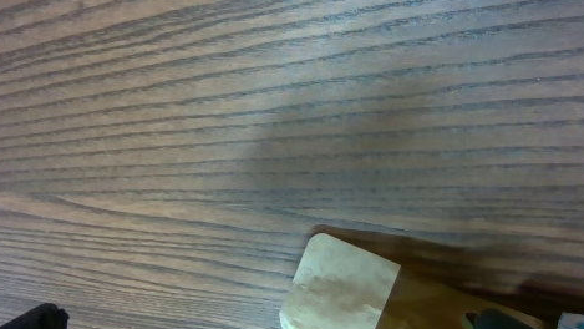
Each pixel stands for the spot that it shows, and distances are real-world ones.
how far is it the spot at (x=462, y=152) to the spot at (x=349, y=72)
59 mm
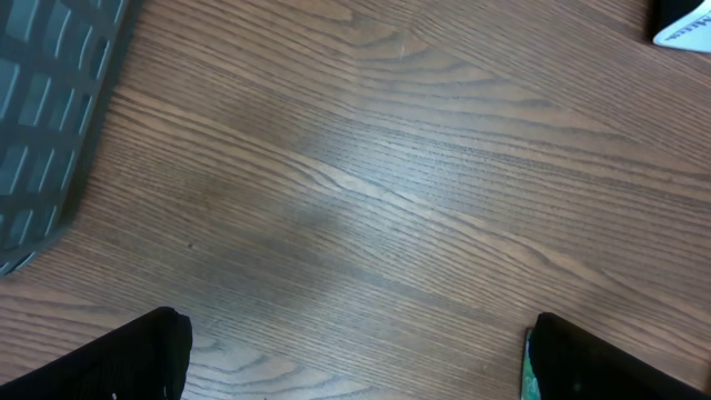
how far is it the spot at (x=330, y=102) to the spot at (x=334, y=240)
110 mm
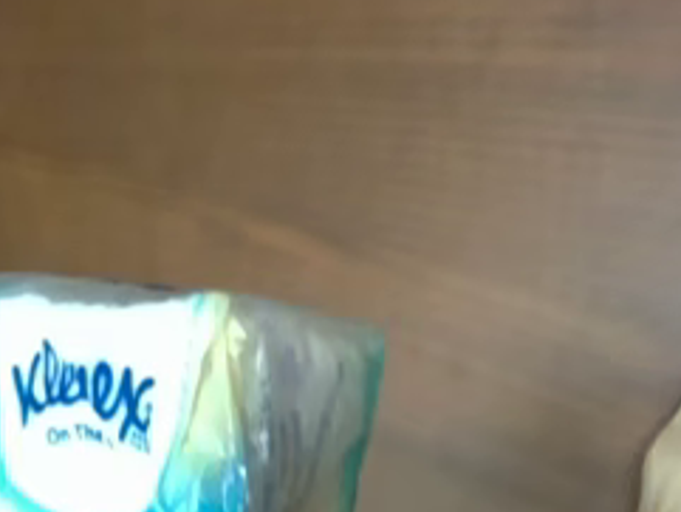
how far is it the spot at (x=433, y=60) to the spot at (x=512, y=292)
109 mm
